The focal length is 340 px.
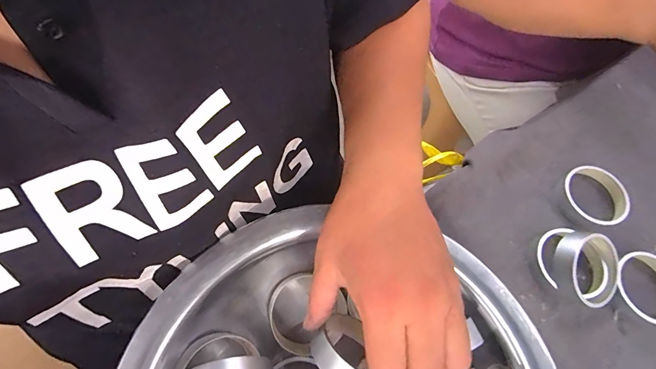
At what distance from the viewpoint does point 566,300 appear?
312 mm

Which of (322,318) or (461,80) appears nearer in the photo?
(322,318)

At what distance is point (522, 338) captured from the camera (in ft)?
0.838

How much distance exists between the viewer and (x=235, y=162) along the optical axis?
0.745ft

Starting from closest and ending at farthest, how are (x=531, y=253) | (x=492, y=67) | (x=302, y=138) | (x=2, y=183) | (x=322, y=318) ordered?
(x=2, y=183)
(x=322, y=318)
(x=302, y=138)
(x=531, y=253)
(x=492, y=67)

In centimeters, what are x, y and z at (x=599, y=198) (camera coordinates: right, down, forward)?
(29.1, 1.5, 36.8)

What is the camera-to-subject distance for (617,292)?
314 mm

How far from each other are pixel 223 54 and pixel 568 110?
0.428 meters

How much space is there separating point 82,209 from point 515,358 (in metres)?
0.307

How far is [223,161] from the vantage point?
21.9 centimetres

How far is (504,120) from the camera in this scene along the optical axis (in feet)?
1.949

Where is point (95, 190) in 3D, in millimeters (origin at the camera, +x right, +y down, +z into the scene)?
(-134, 3, 198)

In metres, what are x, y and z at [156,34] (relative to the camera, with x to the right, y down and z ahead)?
(-0.085, -0.075, 0.171)

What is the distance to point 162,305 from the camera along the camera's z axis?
25.2 cm

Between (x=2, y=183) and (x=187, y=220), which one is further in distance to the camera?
(x=187, y=220)

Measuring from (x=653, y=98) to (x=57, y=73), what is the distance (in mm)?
597

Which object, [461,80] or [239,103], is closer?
[239,103]

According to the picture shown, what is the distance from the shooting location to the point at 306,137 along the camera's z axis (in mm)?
298

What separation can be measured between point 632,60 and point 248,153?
0.520 meters

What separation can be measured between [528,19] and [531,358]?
1.210ft

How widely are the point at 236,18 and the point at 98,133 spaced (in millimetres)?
98

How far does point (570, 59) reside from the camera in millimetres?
571

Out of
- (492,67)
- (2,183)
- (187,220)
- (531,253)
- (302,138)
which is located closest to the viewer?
(2,183)
